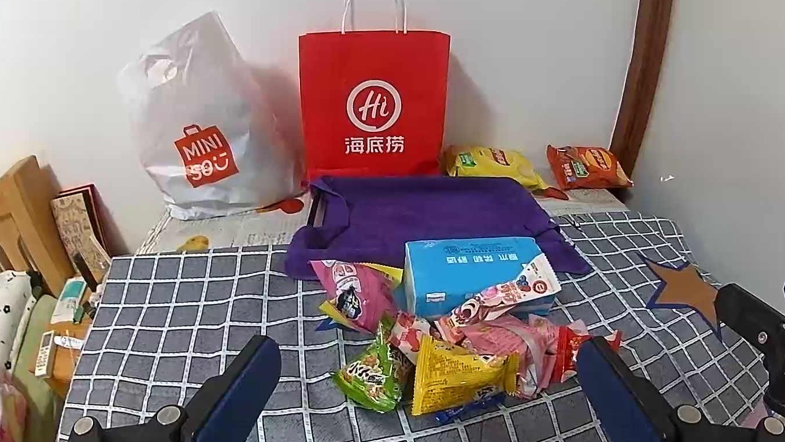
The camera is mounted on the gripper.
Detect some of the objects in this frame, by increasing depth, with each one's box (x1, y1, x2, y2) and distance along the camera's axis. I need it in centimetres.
- yellow snack bag: [412, 336, 519, 416], 25.8 cm
- green candy bag: [333, 315, 413, 412], 27.6 cm
- pink candy bag: [458, 315, 557, 399], 28.9 cm
- red snack packet: [389, 311, 438, 365], 30.4 cm
- red snack packet: [550, 326, 623, 382], 31.7 cm
- red snack packet: [310, 260, 396, 334], 32.1 cm
- blue tissue box: [403, 237, 554, 318], 35.3 cm
- white plastic bag: [118, 12, 299, 219], 42.6 cm
- purple towel: [285, 176, 592, 279], 53.0 cm
- yellow snack bag: [445, 147, 549, 191], 63.5 cm
- orange chip bag: [546, 145, 632, 190], 69.0 cm

